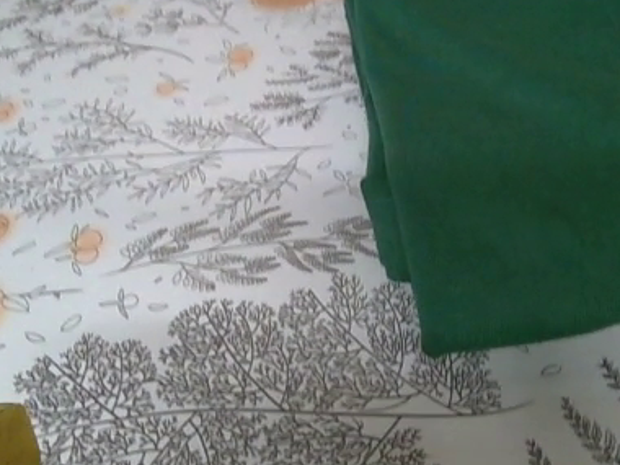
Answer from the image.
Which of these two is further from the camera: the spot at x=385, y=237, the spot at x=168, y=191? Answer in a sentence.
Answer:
Between the spot at x=385, y=237 and the spot at x=168, y=191, the one lying at greater depth is the spot at x=168, y=191.
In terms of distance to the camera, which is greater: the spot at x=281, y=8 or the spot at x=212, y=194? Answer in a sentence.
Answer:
Ranking the spot at x=281, y=8 and the spot at x=212, y=194 by depth, the farther comes out as the spot at x=281, y=8.
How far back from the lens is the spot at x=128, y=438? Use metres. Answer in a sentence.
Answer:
From where the picture was taken, the spot at x=128, y=438 is about 0.20 m away.
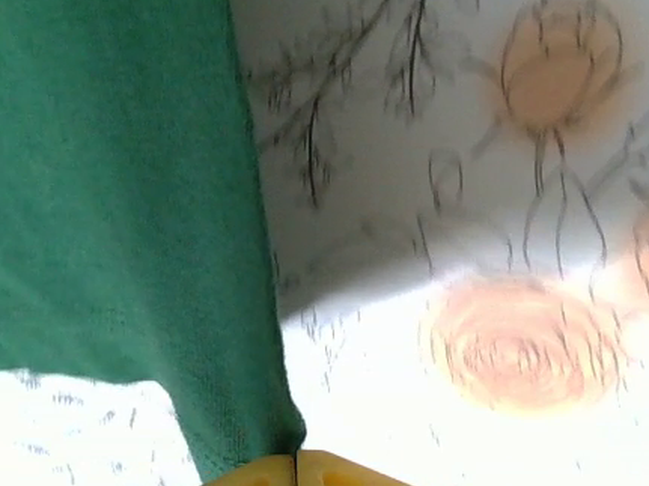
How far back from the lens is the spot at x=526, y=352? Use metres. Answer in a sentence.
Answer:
From where the picture was taken, the spot at x=526, y=352 is about 0.12 m away.
